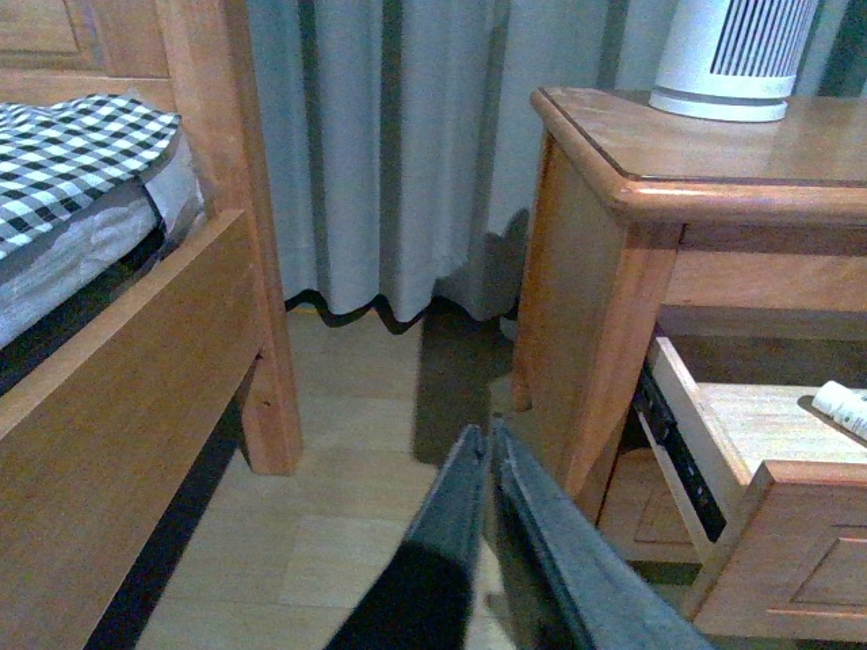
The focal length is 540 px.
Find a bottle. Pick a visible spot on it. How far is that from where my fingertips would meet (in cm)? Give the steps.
Where the fingertips would meet: at (480, 446), depth ≈ 10.2 cm
Bottle: at (843, 408), depth ≈ 37.2 cm
Ahead = object depth - fingertip depth = 37.2 - 10.2 = 27.0 cm
Right of the fingertips ≈ 27.6 cm
Down from the fingertips ≈ 3.1 cm
Distance = sqrt(ahead^2 + right^2 + down^2) = sqrt(27.0^2 + 27.6^2 + 3.1^2) = 38.7 cm
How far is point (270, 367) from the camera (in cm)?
63.1
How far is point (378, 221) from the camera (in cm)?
99.8
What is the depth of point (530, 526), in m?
0.072
